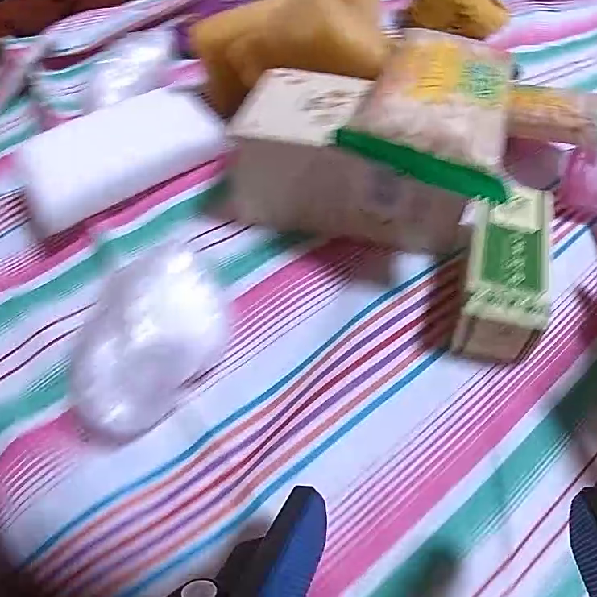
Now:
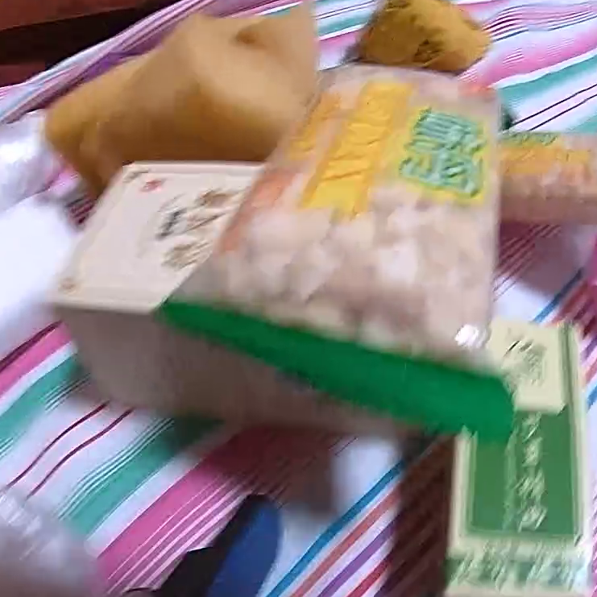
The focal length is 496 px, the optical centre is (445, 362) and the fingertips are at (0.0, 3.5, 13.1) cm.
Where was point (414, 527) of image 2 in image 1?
[441, 299]
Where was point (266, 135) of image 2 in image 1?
[364, 63]
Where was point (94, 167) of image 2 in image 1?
[238, 68]
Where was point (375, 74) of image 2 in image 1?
[438, 36]
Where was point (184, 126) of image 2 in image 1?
[314, 49]
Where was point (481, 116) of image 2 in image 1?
[502, 68]
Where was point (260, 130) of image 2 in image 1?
[361, 60]
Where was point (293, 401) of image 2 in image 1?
[370, 221]
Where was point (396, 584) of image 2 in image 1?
[429, 330]
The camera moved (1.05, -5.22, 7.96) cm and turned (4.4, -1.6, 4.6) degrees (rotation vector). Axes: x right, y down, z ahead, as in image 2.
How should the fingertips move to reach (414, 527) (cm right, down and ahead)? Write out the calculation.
In image 1: (441, 299)
Lens distortion: small
With the camera's turn undone = (441, 299) rotated by (-4.4, 1.6, -4.6) degrees = (451, 337)
Shift in y = 337 - 527 = -190 px
Pixels from centre = 337 - 362 = -25 px
Depth = (focal length * move down - pixels from centre * move ahead) / shift = (496 * (-5.22) - (-25) * 7.96) / (-190) = (-2589.12 - (-199)) / (-190) = -2390.12 / (-190) = 12.6 cm
Right of the camera ~ -0.8 cm
Down from the camera ~ 4.4 cm
From the fingertips = (right, down, depth) - fingertips = (-0.8, 4.4, 12.6) - (0.0, 3.5, 13.1) = (-0.8, 0.9, -0.5) cm
Is that point where the fingertips would close? yes
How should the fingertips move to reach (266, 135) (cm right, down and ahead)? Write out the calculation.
In image 1: (364, 63)
Lens distortion: large, but it mostly cancels out here
With the camera's turn undone = (364, 63) rotated by (-4.4, 1.6, -4.6) degrees = (360, 120)
Shift in x = 360 - 266 = 94 px
Pixels from centre = 360 - 445 = -85 px
Depth = (focal length * move right - pixels from centre * move ahead) / shift = (496 * 1.05 - (-85) * 7.96) / 94 = (520.8 - (-676.6)) / 94 = 1197.4 / 94 = 12.7 cm
Right of the camera ~ -5.3 cm
Down from the camera ~ -6.6 cm
From the fingertips = (right, down, depth) - fingertips = (-5.3, -6.6, 12.7) - (0.0, 3.5, 13.1) = (-5.3, -10.1, -0.4) cm
Is that point where the fingertips would close? no
